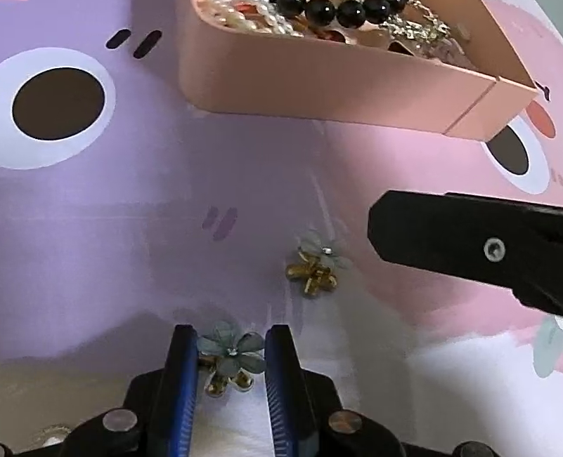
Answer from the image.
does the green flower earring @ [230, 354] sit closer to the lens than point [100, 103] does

Yes

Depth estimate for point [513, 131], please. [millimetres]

247 mm

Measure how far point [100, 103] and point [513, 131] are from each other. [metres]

0.241 m

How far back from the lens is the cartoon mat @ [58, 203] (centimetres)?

14.0 cm

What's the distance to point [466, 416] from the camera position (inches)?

6.1 in

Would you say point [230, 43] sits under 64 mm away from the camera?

No

